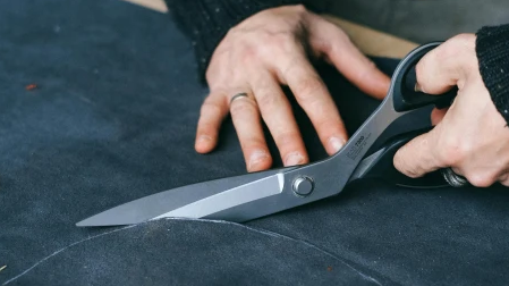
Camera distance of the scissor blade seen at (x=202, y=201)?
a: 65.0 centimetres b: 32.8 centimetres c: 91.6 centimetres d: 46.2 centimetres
c: 91.6 centimetres
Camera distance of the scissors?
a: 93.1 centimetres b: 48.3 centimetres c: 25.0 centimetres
a: 93.1 centimetres
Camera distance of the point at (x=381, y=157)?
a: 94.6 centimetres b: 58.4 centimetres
a: 94.6 centimetres
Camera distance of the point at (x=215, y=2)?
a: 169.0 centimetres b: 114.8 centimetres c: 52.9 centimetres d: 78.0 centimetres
b: 114.8 centimetres
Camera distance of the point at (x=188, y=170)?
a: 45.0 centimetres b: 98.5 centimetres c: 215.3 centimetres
b: 98.5 centimetres
